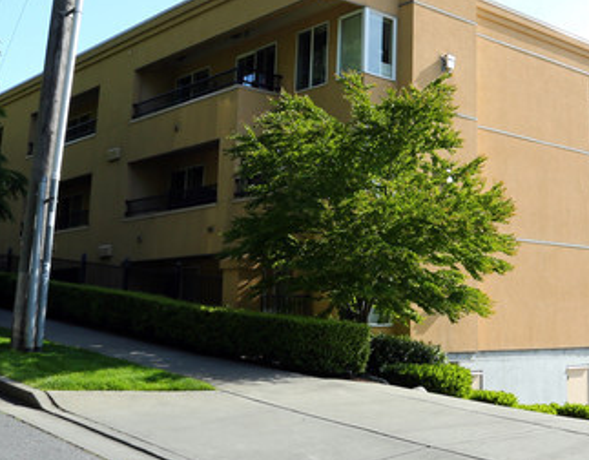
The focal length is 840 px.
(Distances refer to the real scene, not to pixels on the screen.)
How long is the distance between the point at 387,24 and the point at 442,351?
7918 millimetres

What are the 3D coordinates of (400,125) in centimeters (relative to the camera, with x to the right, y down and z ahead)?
(203, -202, 1602)

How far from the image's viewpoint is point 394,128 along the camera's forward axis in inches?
630

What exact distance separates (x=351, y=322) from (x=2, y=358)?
6.06 meters

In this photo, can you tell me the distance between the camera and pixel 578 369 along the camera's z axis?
78.4 ft

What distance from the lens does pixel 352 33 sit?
66.3 feet

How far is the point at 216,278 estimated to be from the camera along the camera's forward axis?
830 inches

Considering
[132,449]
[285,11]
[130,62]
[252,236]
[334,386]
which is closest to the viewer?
[132,449]

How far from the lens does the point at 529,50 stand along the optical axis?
23600mm

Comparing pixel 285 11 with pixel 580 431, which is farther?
pixel 285 11

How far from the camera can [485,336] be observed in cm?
2137

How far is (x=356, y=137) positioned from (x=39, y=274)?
20.4 ft

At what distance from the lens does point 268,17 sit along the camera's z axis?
21543 millimetres

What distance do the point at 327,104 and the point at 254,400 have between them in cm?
983

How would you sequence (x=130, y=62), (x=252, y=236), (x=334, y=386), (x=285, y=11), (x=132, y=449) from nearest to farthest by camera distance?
(x=132, y=449) < (x=334, y=386) < (x=252, y=236) < (x=285, y=11) < (x=130, y=62)

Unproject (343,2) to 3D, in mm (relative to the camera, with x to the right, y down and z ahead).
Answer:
(1190, -5496, 20091)

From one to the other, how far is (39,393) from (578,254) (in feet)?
56.8

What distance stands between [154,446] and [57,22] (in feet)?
28.5

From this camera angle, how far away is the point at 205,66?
2572 centimetres

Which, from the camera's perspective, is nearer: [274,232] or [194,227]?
[274,232]

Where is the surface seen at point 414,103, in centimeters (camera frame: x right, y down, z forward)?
(231, -243, 1595)

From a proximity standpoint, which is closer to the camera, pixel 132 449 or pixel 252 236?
pixel 132 449

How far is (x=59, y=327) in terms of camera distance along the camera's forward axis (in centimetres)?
2001
